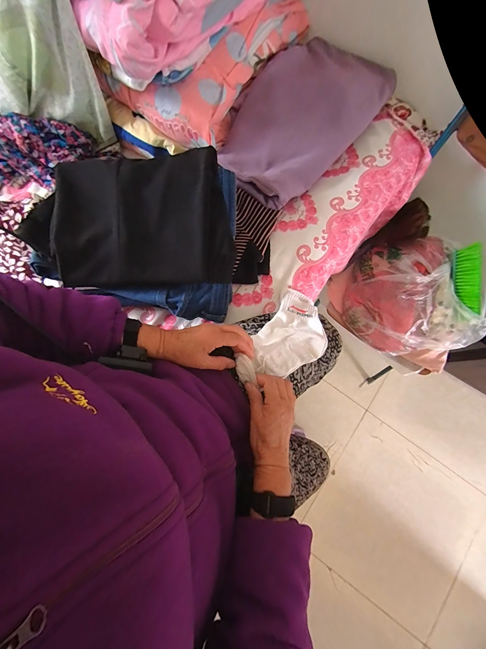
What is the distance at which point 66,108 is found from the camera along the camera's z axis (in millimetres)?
556

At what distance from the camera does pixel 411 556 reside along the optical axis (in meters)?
1.036

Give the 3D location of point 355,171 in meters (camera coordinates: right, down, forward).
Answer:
(0.272, -0.370, 0.624)

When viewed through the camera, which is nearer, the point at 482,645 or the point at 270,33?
the point at 270,33

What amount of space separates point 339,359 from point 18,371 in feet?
3.957

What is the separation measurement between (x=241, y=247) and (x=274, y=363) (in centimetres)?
26.8

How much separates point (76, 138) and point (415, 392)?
4.870ft

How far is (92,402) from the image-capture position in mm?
216

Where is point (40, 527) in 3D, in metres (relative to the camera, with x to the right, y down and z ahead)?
(-0.109, 0.109, 0.138)

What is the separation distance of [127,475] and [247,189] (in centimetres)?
57.1

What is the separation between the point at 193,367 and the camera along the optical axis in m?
0.388

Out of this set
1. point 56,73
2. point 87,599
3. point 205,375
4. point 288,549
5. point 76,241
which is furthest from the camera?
point 56,73

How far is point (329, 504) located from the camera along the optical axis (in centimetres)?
106.0

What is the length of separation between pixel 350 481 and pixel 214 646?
3.354 ft

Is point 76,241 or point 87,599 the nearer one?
point 87,599

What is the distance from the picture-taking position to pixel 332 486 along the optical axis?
1076 mm

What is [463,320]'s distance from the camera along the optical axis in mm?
718

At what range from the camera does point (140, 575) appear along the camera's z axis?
0.516ft

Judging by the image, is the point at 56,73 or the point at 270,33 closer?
the point at 56,73

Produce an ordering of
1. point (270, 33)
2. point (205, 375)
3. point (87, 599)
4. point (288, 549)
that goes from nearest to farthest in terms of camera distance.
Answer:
point (87, 599)
point (288, 549)
point (205, 375)
point (270, 33)

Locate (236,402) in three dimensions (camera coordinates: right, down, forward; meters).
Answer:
(-0.010, 0.127, 0.418)

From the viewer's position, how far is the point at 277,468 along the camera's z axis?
34.8 centimetres

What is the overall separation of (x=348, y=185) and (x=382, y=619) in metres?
1.530
